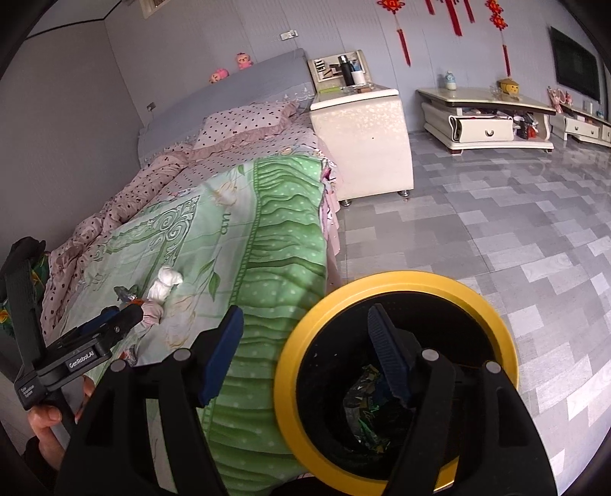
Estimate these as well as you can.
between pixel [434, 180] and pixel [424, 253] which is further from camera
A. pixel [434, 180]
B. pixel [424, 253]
A

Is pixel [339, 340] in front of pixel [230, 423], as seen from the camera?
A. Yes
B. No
B

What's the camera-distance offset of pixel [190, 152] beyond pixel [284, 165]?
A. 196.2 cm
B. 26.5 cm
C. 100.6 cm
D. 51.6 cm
C

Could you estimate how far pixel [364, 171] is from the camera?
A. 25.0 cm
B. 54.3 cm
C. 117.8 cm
C

